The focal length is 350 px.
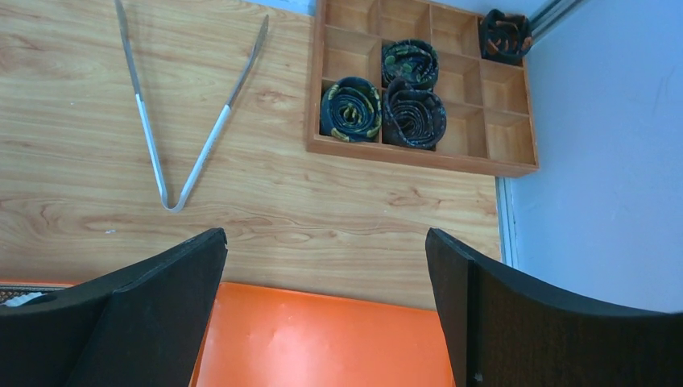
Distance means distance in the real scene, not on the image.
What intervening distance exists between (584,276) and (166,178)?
1.813 feet

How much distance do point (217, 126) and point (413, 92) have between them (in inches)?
10.27

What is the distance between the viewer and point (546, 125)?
1.763ft

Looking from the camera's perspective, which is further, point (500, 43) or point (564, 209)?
point (500, 43)

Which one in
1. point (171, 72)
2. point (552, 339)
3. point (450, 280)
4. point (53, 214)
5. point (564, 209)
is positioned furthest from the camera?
point (564, 209)

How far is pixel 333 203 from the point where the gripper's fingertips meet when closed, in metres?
0.318

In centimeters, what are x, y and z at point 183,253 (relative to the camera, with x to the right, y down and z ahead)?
(-5.0, 2.0, 11.1)

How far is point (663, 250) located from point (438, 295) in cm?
40.1

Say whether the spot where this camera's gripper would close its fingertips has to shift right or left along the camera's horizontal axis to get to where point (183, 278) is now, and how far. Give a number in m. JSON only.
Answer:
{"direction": "left", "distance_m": 0.043}

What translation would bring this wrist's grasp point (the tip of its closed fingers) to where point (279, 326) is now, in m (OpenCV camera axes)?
(-0.063, 0.141, 0.261)

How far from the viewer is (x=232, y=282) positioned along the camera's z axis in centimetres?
40.9

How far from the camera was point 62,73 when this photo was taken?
0.415 metres

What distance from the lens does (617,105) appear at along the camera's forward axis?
436 millimetres

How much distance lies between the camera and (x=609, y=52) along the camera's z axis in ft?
1.486

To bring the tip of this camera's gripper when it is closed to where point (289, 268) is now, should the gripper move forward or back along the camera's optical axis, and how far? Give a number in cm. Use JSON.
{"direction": "forward", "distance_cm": 28.1}

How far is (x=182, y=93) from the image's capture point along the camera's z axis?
1.473 ft

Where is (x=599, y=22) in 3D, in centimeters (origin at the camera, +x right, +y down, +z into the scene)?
(35.8, -23.1, 46.9)

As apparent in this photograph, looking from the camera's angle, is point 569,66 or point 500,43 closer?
point 569,66

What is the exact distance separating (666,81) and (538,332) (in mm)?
486

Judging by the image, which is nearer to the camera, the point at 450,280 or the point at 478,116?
the point at 450,280

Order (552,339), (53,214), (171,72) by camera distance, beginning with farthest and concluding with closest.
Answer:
1. (171,72)
2. (53,214)
3. (552,339)

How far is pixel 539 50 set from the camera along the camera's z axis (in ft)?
1.854

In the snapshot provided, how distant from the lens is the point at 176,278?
4.13 inches

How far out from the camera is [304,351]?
411 mm

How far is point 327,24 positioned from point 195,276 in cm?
45.6

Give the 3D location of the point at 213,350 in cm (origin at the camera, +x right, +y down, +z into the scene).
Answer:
(-14.0, 17.8, 38.6)

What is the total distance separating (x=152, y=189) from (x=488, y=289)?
0.415 meters
